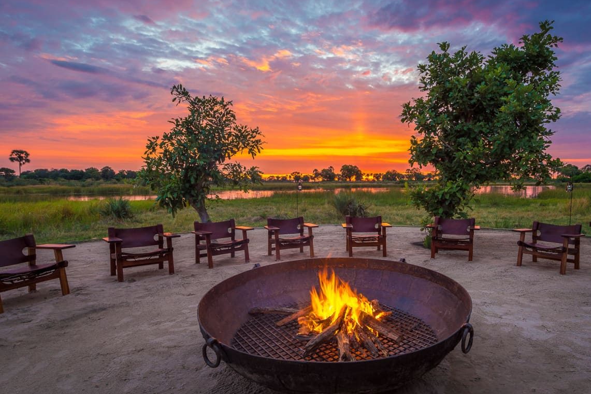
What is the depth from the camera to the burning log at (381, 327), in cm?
278.9
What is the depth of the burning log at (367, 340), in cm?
252.7
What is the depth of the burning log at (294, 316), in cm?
303.1
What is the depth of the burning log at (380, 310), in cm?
309.5
